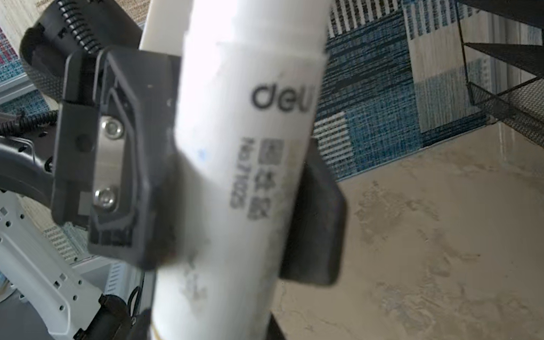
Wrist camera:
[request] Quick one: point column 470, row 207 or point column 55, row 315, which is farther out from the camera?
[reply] point column 470, row 207
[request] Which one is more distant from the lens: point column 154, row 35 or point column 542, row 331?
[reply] point column 542, row 331
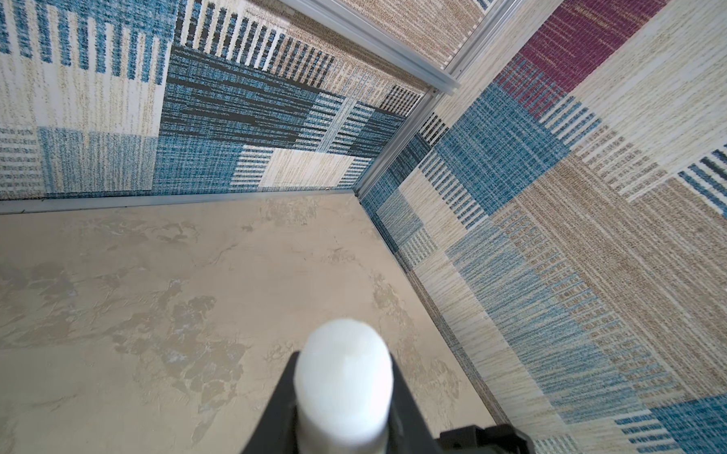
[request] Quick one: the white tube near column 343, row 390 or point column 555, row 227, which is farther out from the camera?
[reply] point column 555, row 227
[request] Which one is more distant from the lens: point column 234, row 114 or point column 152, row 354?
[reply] point column 234, row 114
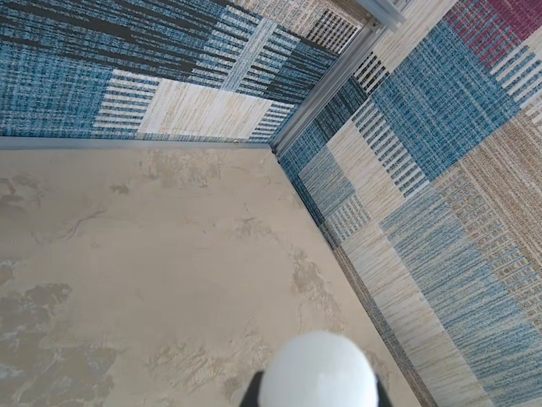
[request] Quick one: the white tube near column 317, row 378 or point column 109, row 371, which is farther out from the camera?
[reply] point column 109, row 371
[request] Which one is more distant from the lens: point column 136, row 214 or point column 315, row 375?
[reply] point column 136, row 214
